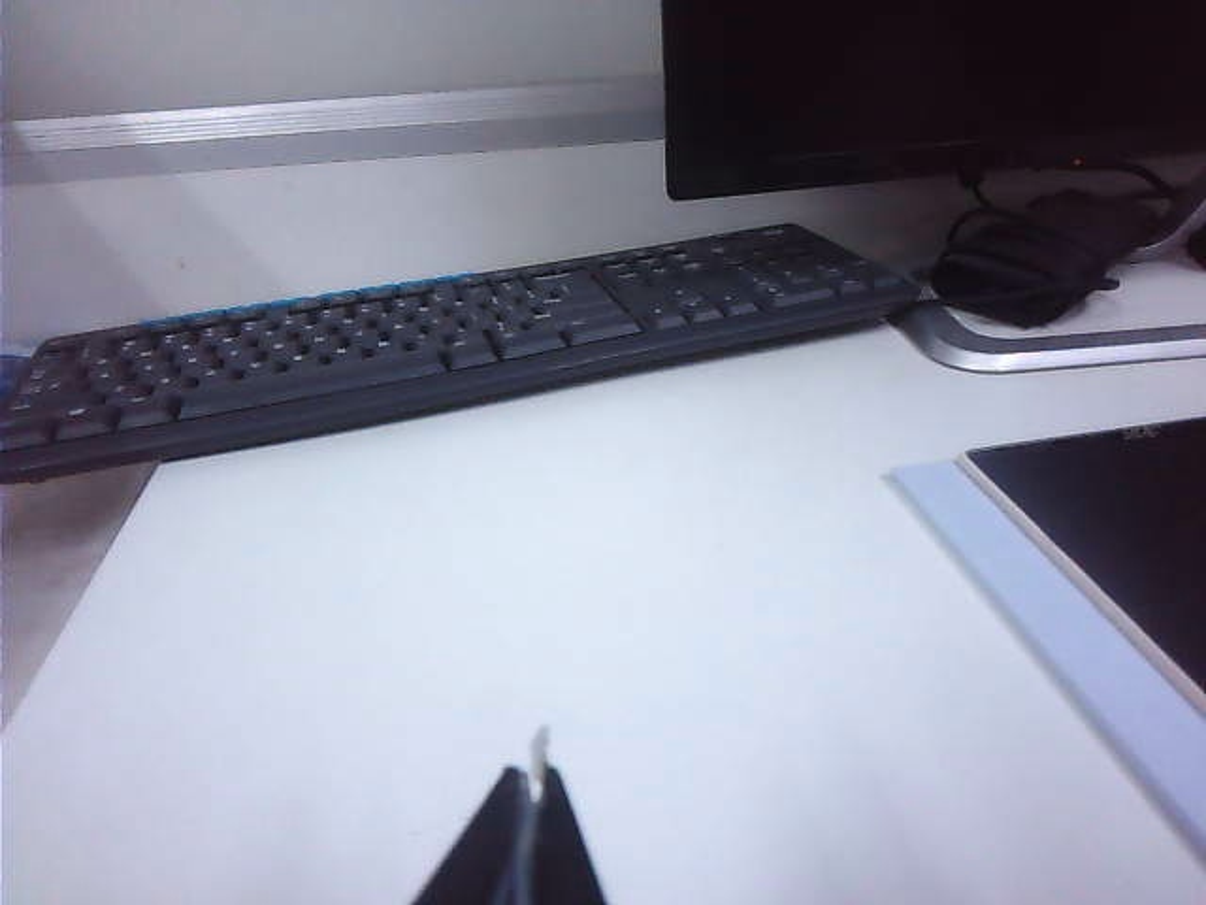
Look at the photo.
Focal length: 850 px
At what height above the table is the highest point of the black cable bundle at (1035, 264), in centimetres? 4.0 centimetres
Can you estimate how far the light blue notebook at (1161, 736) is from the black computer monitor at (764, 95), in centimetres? 29.0 centimetres
